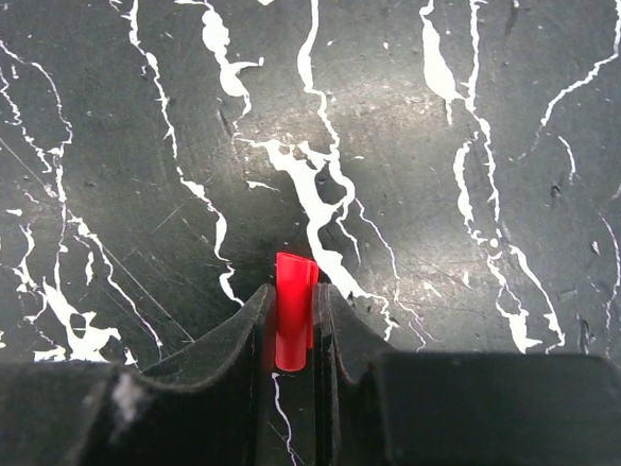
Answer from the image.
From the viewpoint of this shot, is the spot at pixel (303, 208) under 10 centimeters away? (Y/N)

N

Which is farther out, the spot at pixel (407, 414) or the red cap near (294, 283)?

red cap near (294, 283)

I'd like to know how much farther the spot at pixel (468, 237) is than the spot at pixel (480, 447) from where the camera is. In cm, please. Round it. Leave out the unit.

12

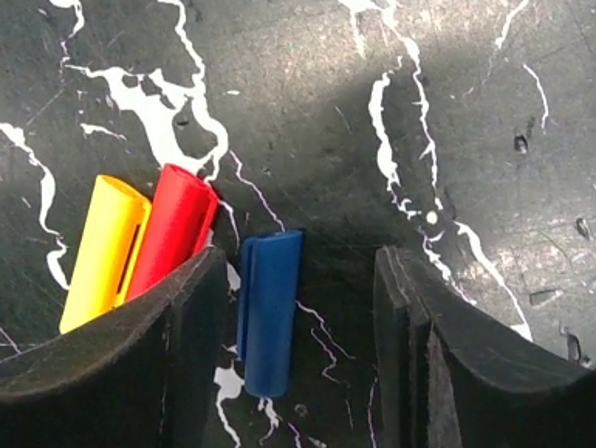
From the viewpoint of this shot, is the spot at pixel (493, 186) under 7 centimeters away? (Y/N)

N

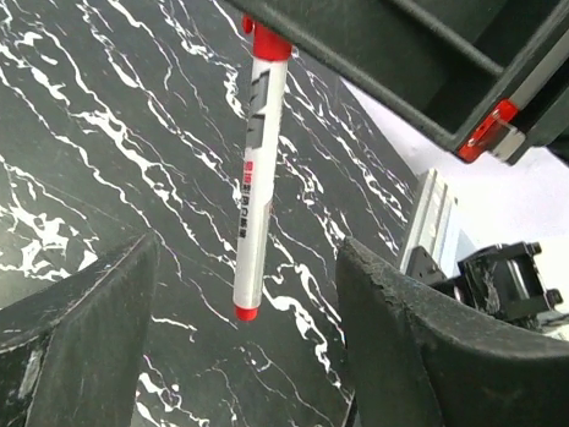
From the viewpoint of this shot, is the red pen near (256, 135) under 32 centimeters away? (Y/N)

Y

